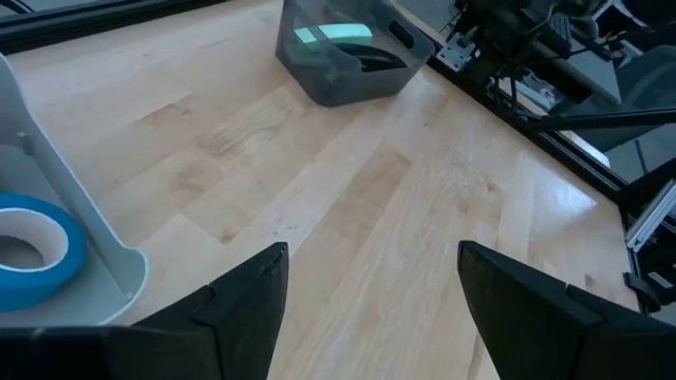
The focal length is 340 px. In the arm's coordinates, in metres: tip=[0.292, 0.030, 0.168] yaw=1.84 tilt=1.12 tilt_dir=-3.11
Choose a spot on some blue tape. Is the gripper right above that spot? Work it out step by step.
Blue tape: at (32, 285)
Going straight down, the gripper lands at: (245, 375)
Error right in the picture ≈ -0.126 m
Error up in the picture ≈ 0.022 m
Picture right, in the arm's axes = (cos(yaw), sin(yaw)) = (cos(1.84), sin(1.84)) = (-0.266, 0.964)
Picture up, in the arm's axes = (-sin(yaw), cos(yaw)) = (-0.964, -0.266)
Move = error right × picture right + error up × picture up = -0.126 × (-0.266, 0.964) + 0.022 × (-0.964, -0.266) = (0.012, -0.127) m
Target = tip + move = (0.292, 0.030) + (0.012, -0.127) = (0.304, -0.097) m
Distance to move = √(0.012² + (-0.127)²) = 0.128 m
Lined up (within 0.02 m)? 0.128 ≥ 0.02, so no
